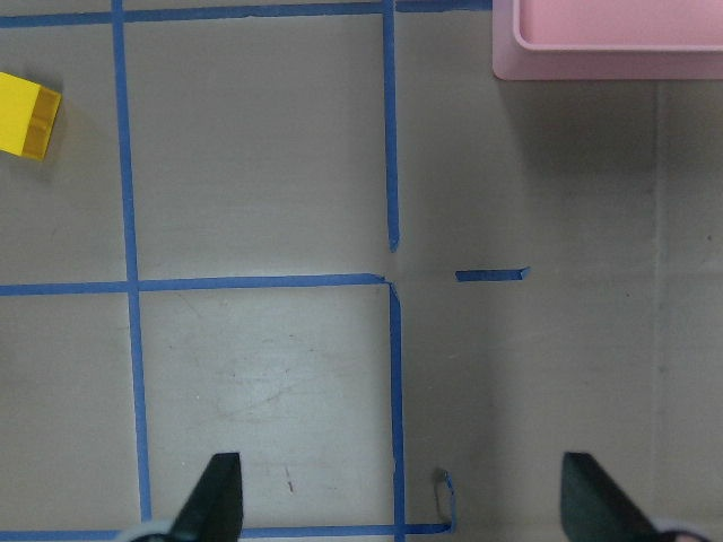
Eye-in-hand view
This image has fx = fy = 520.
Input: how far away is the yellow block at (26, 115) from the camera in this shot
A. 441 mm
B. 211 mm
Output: A.
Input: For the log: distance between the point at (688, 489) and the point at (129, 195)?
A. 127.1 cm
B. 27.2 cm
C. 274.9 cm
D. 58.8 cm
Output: D.
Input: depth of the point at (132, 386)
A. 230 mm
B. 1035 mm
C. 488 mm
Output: C.
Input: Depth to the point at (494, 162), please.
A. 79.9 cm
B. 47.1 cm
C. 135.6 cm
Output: B.
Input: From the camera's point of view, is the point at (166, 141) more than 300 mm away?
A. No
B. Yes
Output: B.
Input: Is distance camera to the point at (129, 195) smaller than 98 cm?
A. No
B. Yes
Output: B.
